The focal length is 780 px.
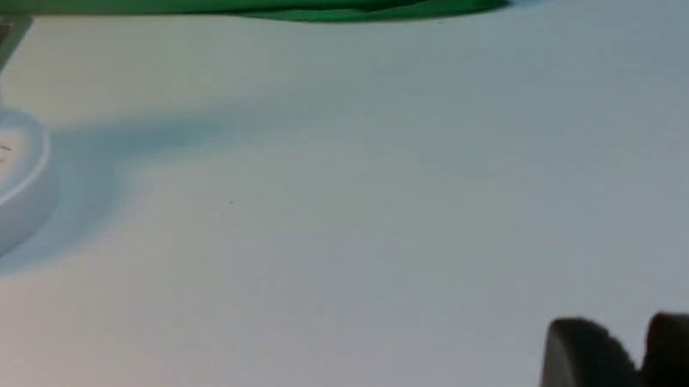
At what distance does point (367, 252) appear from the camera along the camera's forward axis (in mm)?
385

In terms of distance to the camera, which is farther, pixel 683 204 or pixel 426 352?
pixel 683 204

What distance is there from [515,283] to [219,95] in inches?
9.65

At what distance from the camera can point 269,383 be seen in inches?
12.53

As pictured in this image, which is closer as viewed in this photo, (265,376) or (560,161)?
(265,376)

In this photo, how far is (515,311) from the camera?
1.161 ft

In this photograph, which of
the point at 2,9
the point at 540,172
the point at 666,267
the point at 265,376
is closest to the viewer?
the point at 265,376

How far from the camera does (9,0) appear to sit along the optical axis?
1.998 ft

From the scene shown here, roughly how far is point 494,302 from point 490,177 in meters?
0.103

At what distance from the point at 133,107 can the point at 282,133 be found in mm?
102

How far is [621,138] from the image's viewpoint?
477 mm

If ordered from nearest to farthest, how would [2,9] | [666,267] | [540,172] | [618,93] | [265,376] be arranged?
[265,376]
[666,267]
[540,172]
[618,93]
[2,9]

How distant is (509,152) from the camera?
18.21 inches

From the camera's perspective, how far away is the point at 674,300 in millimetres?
360

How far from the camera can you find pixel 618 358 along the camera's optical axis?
9.7 cm

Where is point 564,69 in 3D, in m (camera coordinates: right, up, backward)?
(0.156, 0.089, -0.555)

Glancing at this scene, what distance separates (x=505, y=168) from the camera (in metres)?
0.448

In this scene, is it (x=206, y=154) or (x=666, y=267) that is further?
(x=206, y=154)

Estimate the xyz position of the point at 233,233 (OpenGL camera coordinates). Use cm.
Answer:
(-5.7, -2.1, -39.7)

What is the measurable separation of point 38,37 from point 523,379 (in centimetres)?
44.9

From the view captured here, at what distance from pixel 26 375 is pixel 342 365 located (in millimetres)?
129

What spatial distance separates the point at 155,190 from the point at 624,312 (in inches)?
9.76

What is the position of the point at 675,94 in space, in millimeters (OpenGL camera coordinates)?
(222, 66, -524)
